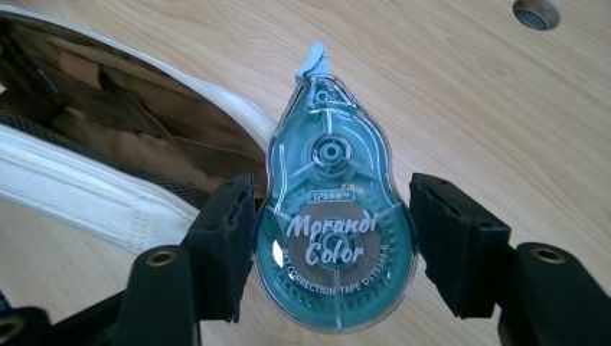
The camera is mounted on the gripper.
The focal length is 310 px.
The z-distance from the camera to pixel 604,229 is 0.245 metres.
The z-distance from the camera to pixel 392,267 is 0.081 metres.
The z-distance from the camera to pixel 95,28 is 0.305 metres.
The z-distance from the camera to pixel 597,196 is 0.255 metres.
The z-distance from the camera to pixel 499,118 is 0.280 metres.
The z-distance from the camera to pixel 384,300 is 0.080 metres.
